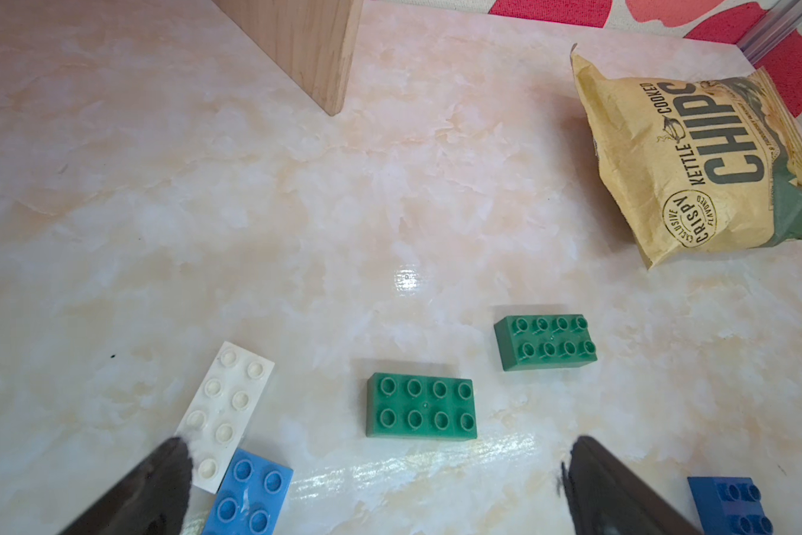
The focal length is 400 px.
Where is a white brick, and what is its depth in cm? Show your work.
Pixel: (228, 412)
Endpoints: (190, 403), (245, 429)
Size in the image = √((245 − 190)² + (429 − 403)²) = 61 px
Physical size ≈ 3.2 cm
Depth = focal length × physical size ÷ size in the image = 400 × 3.2 ÷ 61 = 21.0 cm
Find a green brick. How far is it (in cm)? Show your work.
Pixel: (420, 406)
Endpoints: (367, 404), (476, 409)
Size in the image = √((476 − 367)² + (409 − 404)²) = 109 px
Physical size ≈ 6.6 cm
Depth = focal length × physical size ÷ size in the image = 400 × 6.6 ÷ 109 = 24.2 cm
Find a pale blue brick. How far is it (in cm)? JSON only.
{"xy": [246, 522], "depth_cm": 19.0}
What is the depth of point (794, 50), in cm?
59.4
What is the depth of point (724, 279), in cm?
37.0
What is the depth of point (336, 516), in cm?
21.6
